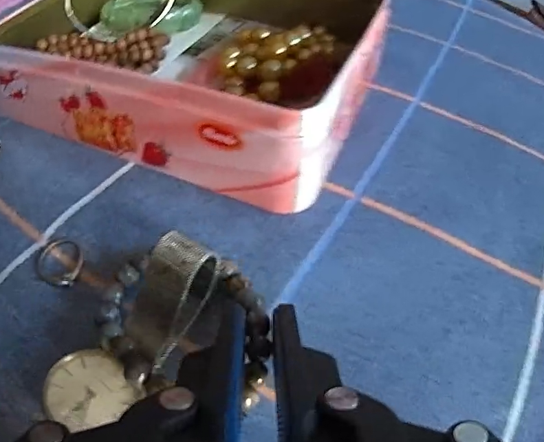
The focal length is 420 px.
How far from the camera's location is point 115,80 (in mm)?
147

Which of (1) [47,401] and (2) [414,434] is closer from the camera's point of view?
(2) [414,434]

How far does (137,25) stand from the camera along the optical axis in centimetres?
23.2

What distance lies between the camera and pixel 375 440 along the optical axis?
0.06m

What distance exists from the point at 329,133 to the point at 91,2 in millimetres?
212

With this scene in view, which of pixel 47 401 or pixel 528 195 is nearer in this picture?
pixel 47 401

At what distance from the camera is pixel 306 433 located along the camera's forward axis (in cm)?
6.9

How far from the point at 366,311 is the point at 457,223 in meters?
0.06

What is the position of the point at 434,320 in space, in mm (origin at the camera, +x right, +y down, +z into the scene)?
(57, 35, 137)

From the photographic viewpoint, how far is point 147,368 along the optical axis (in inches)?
4.42

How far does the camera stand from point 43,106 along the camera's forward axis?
17.7 centimetres

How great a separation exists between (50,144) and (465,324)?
19.9cm

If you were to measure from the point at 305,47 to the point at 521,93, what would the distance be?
15.0 cm

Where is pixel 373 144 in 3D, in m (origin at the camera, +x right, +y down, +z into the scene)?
(0.048, -0.037, 0.195)

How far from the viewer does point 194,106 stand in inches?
5.58

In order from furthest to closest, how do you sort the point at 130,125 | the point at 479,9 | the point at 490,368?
the point at 479,9 → the point at 130,125 → the point at 490,368

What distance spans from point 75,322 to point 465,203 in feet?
0.54

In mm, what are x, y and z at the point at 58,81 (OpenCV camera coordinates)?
(-93, -61, 160)

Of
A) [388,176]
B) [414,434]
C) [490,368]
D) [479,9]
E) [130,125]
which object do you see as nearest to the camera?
[414,434]

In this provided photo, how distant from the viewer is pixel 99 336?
0.391 ft

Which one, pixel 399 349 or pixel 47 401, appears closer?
pixel 47 401

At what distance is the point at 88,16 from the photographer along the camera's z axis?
9.82 inches

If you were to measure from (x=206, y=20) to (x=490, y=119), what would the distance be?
195 millimetres
